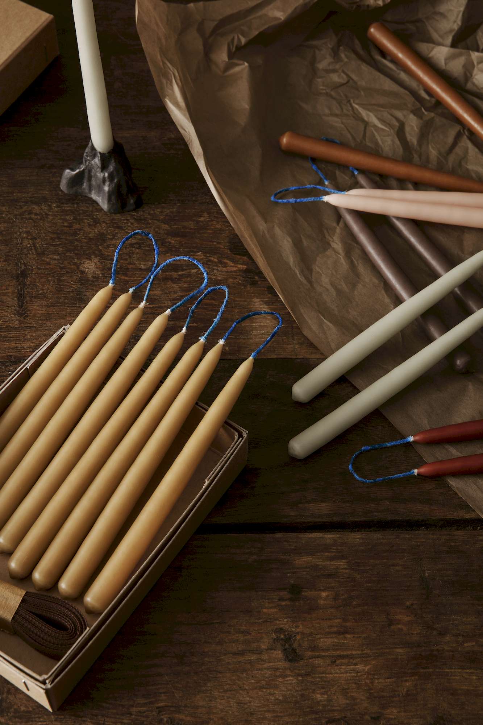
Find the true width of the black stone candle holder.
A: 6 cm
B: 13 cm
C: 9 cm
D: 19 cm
A
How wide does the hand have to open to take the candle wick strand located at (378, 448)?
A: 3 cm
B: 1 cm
A
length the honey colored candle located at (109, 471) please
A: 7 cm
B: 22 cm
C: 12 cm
B
